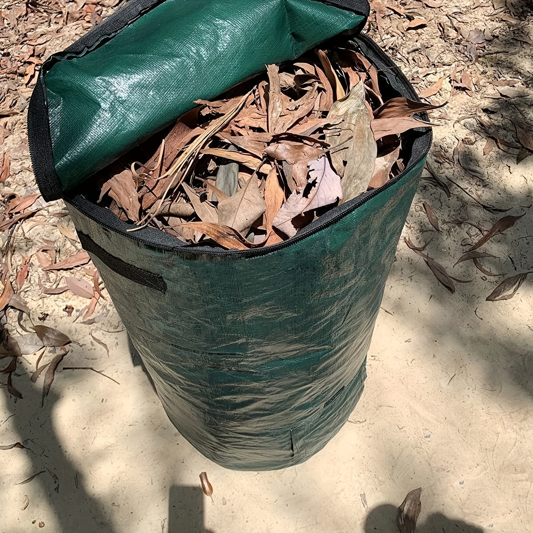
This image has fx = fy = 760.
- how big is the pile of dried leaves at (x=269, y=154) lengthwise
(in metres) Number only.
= 0.331
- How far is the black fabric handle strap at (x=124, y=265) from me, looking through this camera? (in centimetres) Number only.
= 71.8
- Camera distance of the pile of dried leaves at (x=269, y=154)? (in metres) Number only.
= 0.750
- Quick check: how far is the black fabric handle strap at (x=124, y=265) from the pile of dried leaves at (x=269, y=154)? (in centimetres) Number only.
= 17.9
